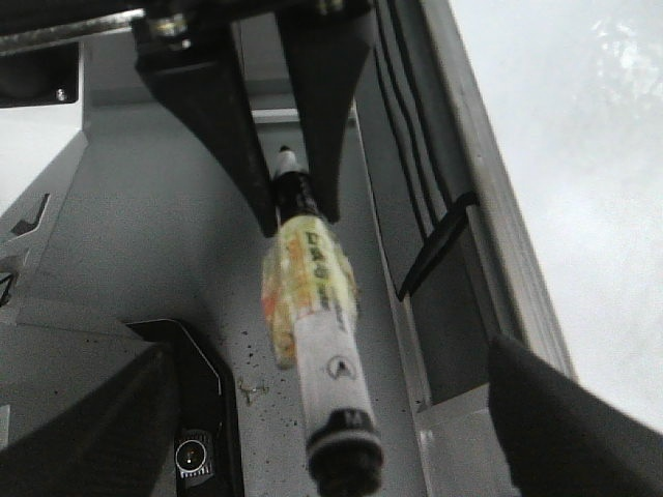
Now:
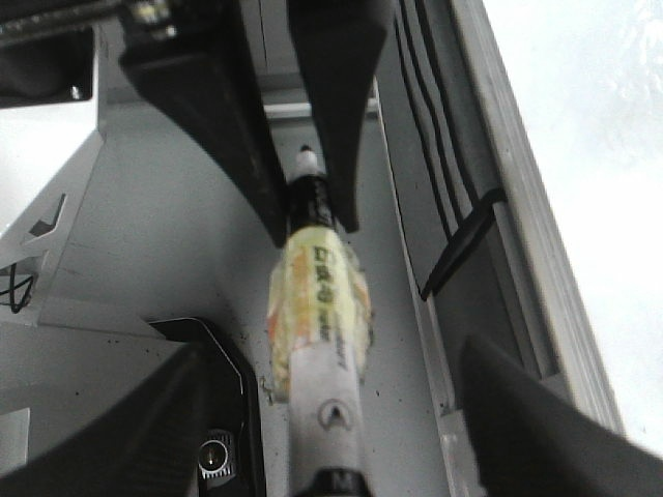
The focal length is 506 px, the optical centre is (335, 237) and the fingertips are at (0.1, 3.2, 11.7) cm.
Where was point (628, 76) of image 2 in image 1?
[586, 89]
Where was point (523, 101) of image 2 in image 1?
[493, 111]
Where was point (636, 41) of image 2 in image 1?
[593, 59]
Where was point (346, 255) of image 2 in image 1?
[333, 240]
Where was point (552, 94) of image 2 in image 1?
[519, 105]
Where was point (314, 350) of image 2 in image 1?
[317, 317]
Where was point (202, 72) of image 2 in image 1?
[211, 78]
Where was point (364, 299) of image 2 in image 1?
[351, 279]
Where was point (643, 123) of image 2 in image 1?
[601, 132]
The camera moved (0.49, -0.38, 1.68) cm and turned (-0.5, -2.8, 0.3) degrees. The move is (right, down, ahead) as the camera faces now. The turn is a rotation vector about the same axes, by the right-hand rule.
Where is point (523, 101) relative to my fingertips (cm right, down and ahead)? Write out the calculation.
Same point in image 1: (493, 111)
Lens distortion: small
Without the rotation = (493, 111) rotated by (0.5, 2.8, -0.3) degrees = (520, 103)
Shift in x = 520 - 523 = -3 px, too small to triangulate
Estimated depth ~ 30.0 cm
Right of the camera ~ 11.0 cm
Down from the camera ~ -8.0 cm
From the fingertips = (right, down, depth) - fingertips = (11.0, -8.0, 30.0) - (0.1, 3.2, 11.7) = (10.9, -11.2, 18.3) cm
Is that point where the fingertips would close? no
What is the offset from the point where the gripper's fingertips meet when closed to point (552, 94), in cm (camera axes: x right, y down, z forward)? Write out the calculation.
Same point in image 1: (519, 105)
Lens distortion: small
Without the rotation = (519, 105) rotated by (0.5, 2.8, -0.3) degrees = (547, 97)
Shift in x = 547 - 552 = -5 px, too small to triangulate
Estimated depth ~ 28.7 cm
Right of the camera ~ 12.2 cm
Down from the camera ~ -8.0 cm
From the fingertips = (right, down, depth) - fingertips = (12.2, -8.0, 28.7) - (0.1, 3.2, 11.7) = (12.1, -11.2, 17.0) cm
Is that point where the fingertips would close? no
